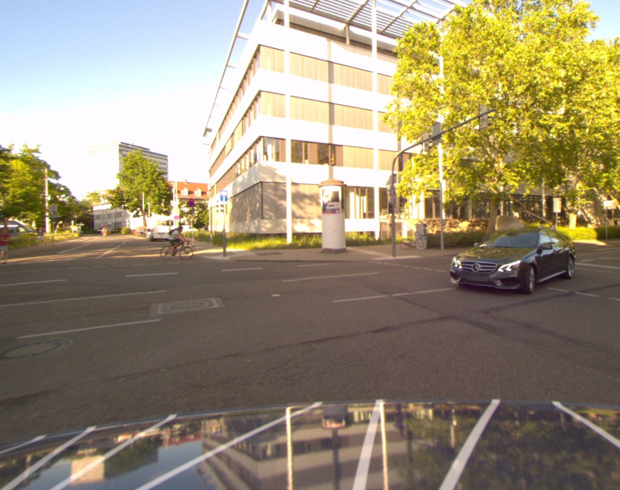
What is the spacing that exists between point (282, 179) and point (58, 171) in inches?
2856

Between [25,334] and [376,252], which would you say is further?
[376,252]

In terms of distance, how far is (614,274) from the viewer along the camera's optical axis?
966 cm

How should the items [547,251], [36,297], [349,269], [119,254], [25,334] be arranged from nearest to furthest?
[25,334]
[547,251]
[36,297]
[349,269]
[119,254]

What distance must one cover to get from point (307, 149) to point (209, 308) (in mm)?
30472

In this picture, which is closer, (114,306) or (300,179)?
(114,306)

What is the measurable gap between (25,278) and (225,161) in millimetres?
40609

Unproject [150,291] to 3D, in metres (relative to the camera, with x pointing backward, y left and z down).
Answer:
(-10.33, 4.07, 1.21)

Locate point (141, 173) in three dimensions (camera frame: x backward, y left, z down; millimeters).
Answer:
(-87909, 37049, -16636)

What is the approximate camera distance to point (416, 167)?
2177 cm

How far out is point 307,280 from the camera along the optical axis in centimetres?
1124

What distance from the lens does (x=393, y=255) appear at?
1758 centimetres

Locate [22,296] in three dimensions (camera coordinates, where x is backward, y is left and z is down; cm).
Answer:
(-1057, 709, 126)

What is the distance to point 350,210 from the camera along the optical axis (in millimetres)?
33047

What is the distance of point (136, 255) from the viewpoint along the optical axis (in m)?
24.2

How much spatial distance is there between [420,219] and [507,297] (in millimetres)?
28569

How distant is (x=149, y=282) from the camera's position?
12.2 metres

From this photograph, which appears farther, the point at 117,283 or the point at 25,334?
the point at 117,283

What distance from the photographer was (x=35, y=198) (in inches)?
1333

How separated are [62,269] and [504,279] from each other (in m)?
17.3

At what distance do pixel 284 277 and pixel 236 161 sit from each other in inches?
1256

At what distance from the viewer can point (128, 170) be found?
87241mm

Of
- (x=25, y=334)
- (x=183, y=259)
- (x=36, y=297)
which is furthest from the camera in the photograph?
(x=183, y=259)
